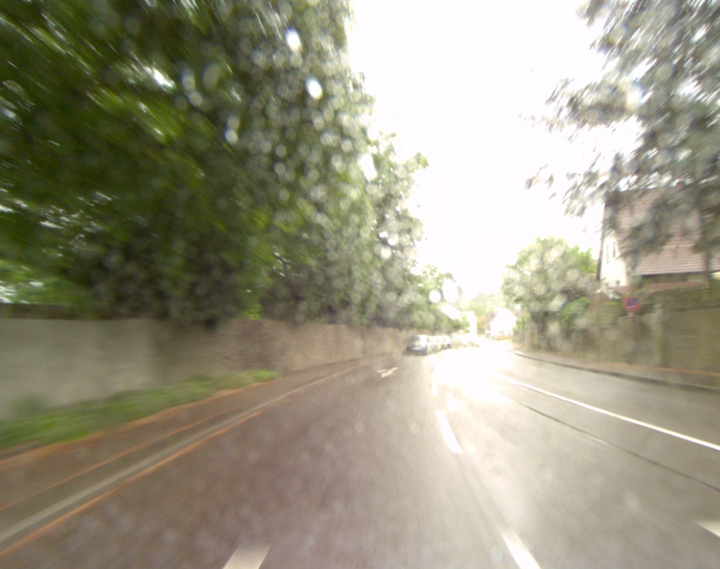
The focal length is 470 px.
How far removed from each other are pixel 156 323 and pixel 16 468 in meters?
7.08

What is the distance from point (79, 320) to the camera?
10.2 meters

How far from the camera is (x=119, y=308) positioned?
12801 mm

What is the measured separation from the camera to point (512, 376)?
16574 mm

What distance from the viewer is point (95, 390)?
34.5 ft

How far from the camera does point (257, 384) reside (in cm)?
1558

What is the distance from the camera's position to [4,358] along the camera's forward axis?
8.72 meters

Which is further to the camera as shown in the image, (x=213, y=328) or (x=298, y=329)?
(x=298, y=329)

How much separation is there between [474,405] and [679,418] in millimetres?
3934

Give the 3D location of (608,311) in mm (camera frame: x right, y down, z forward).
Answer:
(11548, 1283, 21296)

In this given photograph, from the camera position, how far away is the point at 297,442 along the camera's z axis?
7.41 meters

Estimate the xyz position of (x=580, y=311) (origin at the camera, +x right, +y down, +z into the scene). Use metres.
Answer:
(11.81, 1.47, 24.65)

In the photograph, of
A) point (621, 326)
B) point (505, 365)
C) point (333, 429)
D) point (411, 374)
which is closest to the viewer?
point (333, 429)

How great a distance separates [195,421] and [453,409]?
534cm

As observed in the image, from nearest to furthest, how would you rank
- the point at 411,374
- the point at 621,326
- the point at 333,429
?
the point at 333,429 < the point at 411,374 < the point at 621,326

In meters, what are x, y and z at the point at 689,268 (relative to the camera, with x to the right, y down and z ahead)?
(19.16, -0.85, 26.78)

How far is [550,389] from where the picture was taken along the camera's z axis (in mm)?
12849

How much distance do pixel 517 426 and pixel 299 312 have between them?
14.7m

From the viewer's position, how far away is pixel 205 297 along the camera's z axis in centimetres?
1345

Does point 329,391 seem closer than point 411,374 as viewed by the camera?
Yes

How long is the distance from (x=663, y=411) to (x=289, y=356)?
15234mm

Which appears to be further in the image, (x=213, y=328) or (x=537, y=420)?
(x=213, y=328)

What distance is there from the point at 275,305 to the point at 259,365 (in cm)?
350
